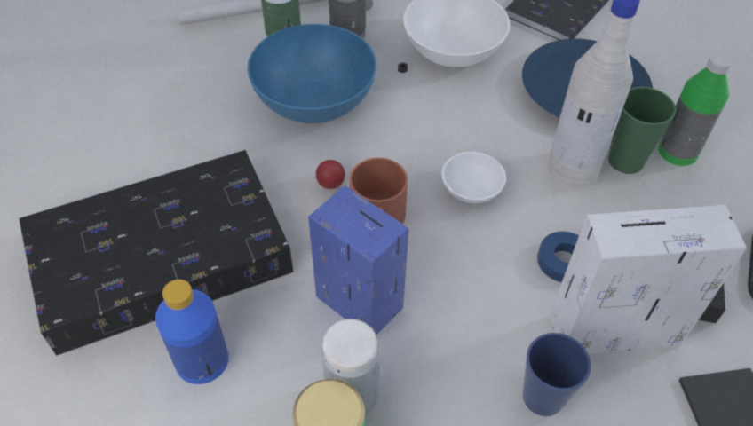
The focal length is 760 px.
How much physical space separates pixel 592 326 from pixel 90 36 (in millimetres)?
962

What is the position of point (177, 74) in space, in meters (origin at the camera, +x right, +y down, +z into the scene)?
(-0.328, -0.227, 1.248)

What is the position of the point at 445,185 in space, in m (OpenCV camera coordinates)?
(0.097, -0.039, 1.068)

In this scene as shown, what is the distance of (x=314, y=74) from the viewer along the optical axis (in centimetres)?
124.1

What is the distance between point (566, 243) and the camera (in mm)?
1020

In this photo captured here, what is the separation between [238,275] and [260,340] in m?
0.087

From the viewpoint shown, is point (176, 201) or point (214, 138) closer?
point (176, 201)

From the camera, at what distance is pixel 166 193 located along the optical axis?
1015 mm

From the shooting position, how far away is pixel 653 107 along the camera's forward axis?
3.566 ft

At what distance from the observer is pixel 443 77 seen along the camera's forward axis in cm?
125.0

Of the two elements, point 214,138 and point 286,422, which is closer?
point 286,422

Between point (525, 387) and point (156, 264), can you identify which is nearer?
point (525, 387)

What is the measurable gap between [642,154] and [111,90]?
82.8 centimetres

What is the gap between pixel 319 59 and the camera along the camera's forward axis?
1.240m

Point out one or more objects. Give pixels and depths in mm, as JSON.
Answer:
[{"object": "box", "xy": [359, 258], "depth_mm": 829}, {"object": "cup", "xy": [638, 134], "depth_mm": 1048}]

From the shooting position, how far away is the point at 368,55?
3.892 feet

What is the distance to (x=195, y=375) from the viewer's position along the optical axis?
890mm

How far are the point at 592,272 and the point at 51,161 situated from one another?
0.794 meters
